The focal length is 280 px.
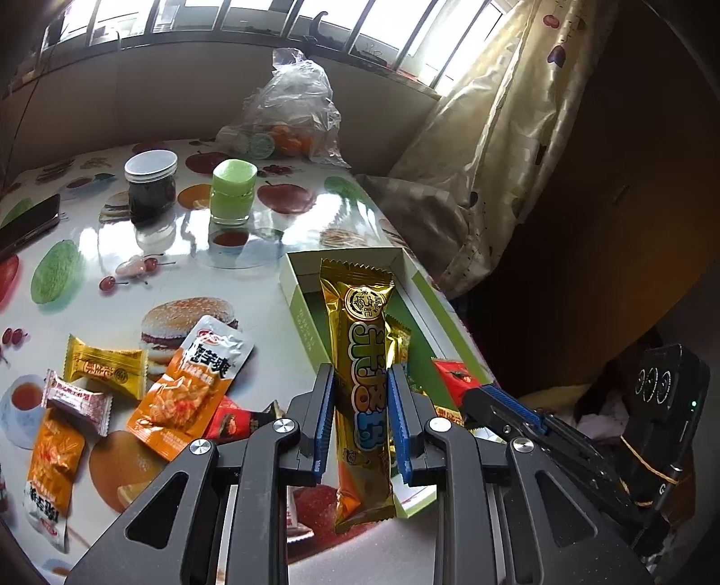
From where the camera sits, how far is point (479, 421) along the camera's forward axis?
0.153 meters

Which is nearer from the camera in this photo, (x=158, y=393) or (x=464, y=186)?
(x=158, y=393)

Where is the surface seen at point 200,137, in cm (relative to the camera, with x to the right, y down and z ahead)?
(-30.6, -31.9, 40.3)

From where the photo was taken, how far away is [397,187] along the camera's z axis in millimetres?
634

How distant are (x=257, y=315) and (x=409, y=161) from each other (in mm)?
611

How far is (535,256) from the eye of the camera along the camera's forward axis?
2.552ft

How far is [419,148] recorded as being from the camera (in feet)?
2.082

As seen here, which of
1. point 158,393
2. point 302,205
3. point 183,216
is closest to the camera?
point 158,393

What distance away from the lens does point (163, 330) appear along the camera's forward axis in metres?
0.191

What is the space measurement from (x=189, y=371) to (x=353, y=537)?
175 millimetres

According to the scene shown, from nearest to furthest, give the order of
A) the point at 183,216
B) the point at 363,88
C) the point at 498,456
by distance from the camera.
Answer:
the point at 498,456
the point at 183,216
the point at 363,88

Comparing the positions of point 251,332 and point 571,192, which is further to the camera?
point 571,192

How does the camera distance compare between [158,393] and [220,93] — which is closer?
[158,393]

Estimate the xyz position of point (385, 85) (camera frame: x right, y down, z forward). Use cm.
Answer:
(6.7, -51.5, 50.7)

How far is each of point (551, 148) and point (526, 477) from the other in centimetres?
70.1

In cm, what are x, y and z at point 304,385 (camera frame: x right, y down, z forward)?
(-4.3, 6.8, 21.7)

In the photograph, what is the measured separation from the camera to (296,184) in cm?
39.6

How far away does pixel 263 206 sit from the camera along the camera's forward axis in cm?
33.6

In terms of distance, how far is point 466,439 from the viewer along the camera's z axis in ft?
0.228

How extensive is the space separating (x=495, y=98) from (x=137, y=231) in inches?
31.09

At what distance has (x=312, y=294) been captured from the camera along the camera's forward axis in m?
0.273

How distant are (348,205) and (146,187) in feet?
0.954

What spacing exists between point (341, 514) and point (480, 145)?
69.3 cm
